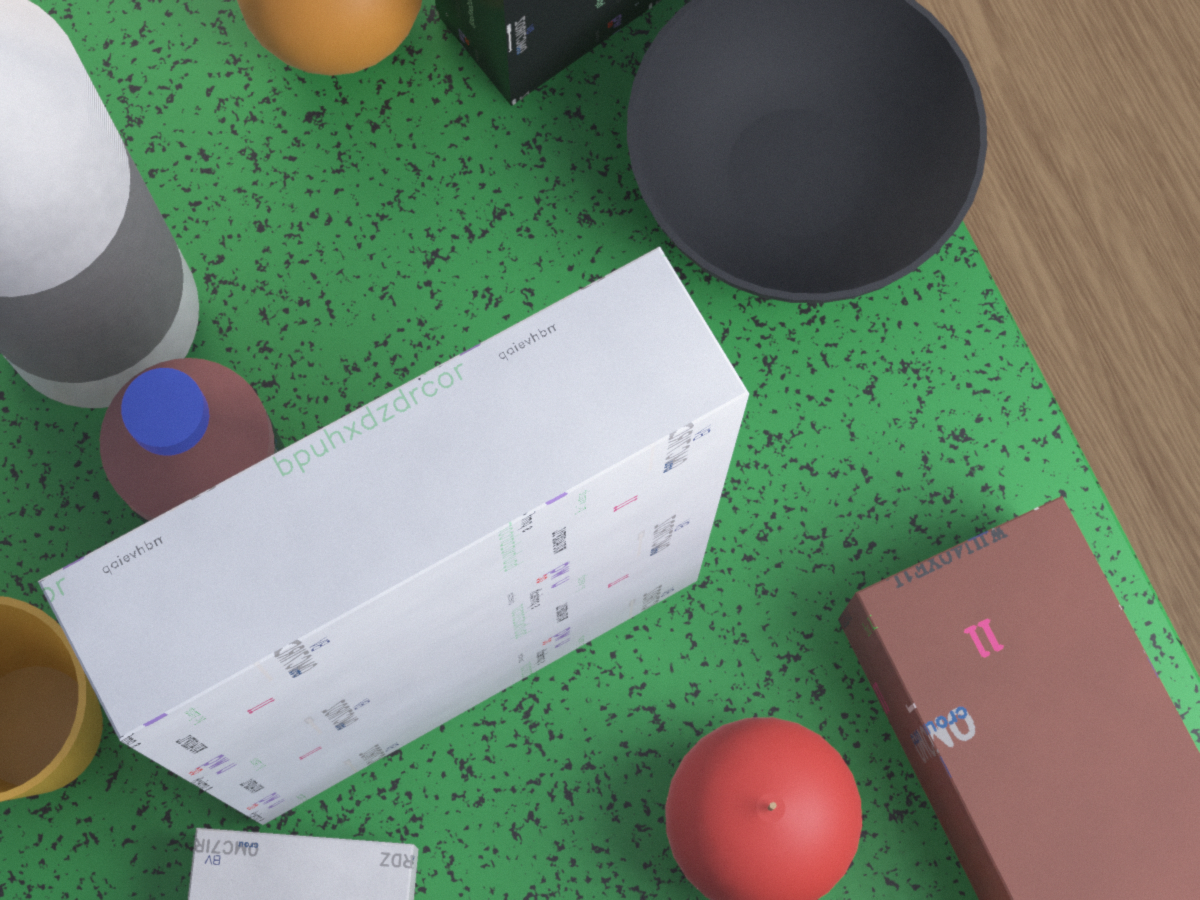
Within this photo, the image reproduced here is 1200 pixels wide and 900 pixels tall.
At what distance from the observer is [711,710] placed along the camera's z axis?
934 millimetres

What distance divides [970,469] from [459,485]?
0.37 m

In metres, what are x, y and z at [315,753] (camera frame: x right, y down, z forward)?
(-0.107, 0.114, 0.829)

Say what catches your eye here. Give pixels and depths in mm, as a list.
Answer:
- box (415,548): 646 mm

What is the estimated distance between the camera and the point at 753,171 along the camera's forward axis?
99.0 centimetres

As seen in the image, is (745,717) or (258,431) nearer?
(258,431)

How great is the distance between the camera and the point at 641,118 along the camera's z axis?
3.135 ft

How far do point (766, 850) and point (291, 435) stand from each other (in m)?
0.28

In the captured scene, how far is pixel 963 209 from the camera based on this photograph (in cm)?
93.3

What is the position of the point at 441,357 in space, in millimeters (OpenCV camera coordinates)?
(-70, -41, 971)

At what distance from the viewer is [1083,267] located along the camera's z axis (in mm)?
1751

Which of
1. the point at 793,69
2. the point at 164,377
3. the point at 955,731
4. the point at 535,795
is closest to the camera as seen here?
the point at 164,377

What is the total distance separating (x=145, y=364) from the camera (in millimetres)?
936

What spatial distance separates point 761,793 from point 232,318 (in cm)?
31.9

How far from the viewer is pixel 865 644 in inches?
35.81

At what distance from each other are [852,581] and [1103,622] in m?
0.12

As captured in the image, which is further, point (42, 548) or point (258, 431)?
point (42, 548)

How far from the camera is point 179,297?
93.1cm
